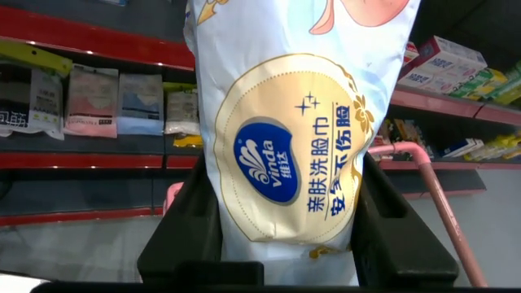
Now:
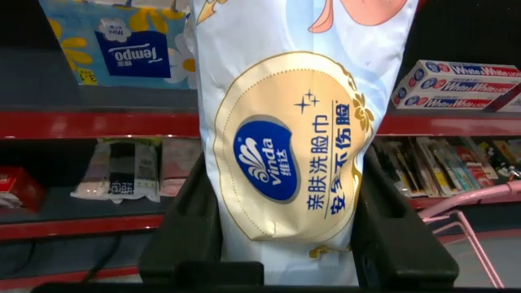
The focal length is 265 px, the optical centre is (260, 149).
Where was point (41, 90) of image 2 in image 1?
out of view
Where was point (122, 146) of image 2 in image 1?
[14, 69]
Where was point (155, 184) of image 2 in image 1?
[58, 119]
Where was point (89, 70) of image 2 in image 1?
out of view
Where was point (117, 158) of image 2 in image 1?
[5, 82]
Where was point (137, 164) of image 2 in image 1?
[35, 94]
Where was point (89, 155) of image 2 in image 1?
out of view
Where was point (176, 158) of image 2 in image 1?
[87, 93]
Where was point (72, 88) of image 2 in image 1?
out of view
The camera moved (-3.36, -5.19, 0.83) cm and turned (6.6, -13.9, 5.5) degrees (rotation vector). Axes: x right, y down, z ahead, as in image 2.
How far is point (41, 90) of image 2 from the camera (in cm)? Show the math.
Same point in image 1: out of view, so can't triangulate
Depth by eye ≈ 38.8 cm
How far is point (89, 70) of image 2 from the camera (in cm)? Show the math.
Same point in image 1: out of view, so can't triangulate
Depth by eye ≈ 38.5 cm
